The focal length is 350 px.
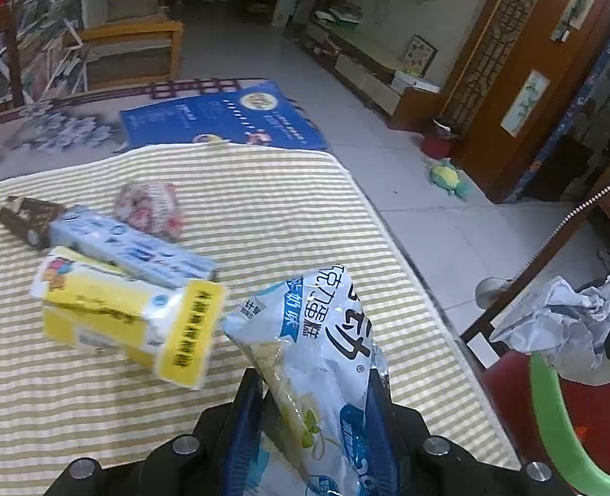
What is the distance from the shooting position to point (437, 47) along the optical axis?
91.13 inches

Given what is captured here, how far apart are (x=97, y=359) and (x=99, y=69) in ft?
6.37

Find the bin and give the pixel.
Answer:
(607, 414)

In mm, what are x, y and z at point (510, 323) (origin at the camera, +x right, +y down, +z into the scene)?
(105, 36, 153)

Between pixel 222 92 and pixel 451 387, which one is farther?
pixel 222 92

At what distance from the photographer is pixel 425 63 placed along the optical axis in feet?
8.03

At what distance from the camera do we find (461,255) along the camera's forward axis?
1643 mm

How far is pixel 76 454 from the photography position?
16.6 centimetres

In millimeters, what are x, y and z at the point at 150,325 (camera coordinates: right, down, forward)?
(-94, 45, 194)

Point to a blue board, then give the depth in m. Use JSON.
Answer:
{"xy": [220, 118], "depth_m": 0.461}

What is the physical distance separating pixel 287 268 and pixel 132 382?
0.17 m

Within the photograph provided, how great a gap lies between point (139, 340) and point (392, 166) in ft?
6.63

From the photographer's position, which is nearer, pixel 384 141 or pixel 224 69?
pixel 384 141

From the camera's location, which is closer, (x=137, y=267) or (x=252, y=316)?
(x=252, y=316)

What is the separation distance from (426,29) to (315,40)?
124.4 cm

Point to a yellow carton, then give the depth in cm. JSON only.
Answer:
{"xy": [123, 315], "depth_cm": 20.2}

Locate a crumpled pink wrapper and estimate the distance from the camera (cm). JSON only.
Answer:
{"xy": [149, 207], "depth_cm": 24.6}

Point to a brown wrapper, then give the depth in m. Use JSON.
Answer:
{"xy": [27, 215], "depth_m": 0.259}

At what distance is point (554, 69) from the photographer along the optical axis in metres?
1.51

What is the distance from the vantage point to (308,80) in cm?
276.0

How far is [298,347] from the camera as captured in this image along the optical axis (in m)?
0.10

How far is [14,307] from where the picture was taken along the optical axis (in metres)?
0.22

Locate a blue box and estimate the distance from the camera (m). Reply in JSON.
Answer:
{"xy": [129, 249], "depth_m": 0.230}
